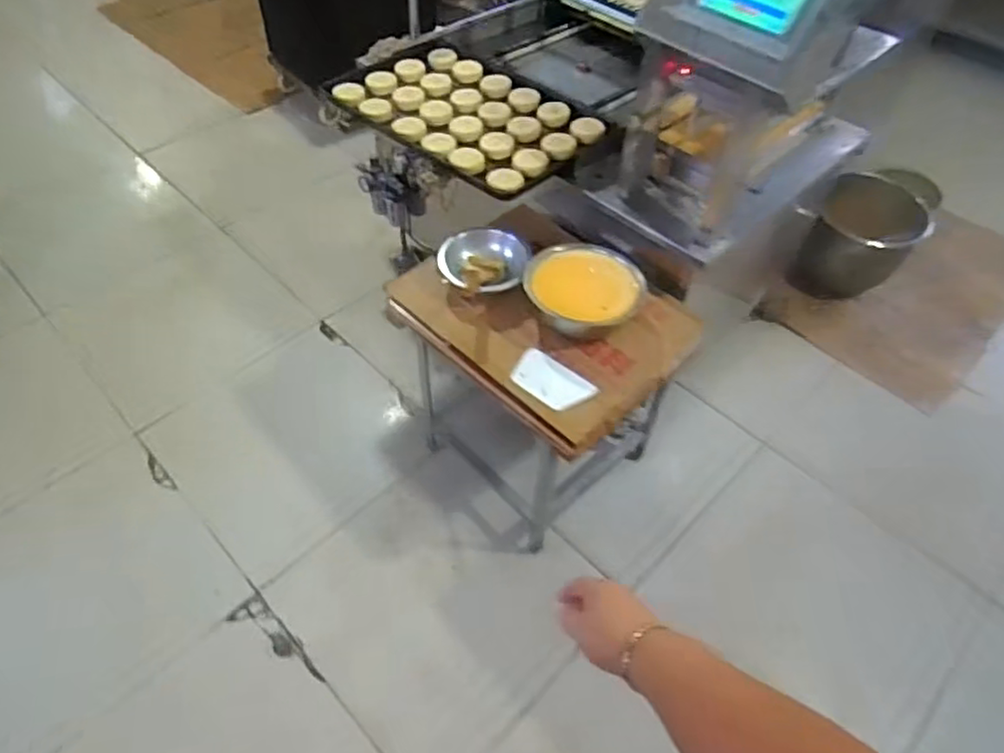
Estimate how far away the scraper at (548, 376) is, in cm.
117.2
